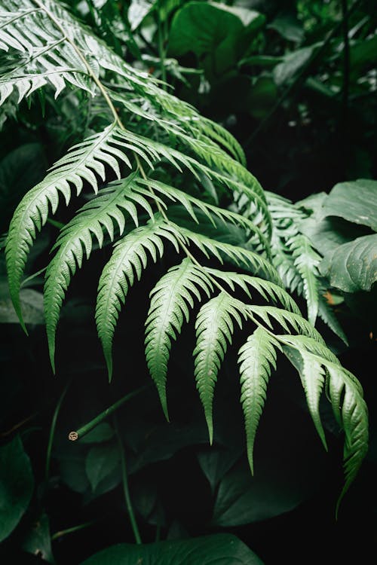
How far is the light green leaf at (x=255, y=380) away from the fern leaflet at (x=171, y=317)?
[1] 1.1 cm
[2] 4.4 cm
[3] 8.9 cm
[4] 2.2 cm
[3]
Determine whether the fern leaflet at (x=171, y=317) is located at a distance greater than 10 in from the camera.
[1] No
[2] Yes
[2]
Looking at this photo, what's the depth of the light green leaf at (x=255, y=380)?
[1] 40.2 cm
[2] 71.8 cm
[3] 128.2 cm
[1]
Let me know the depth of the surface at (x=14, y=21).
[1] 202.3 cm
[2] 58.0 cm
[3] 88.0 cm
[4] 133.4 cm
[2]
